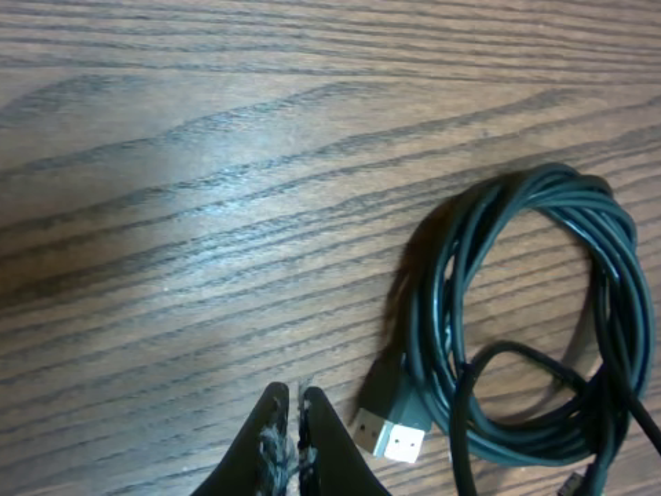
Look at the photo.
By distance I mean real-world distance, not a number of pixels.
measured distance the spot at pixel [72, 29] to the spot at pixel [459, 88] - 13.5 cm
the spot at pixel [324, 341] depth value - 15.8 cm
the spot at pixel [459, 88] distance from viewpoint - 17.6 cm
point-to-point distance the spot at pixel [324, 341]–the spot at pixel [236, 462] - 9.8 cm
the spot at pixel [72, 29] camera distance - 12.2 cm
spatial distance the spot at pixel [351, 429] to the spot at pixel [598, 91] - 18.1 cm
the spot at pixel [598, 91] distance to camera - 20.6 cm
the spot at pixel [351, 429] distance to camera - 16.3 cm
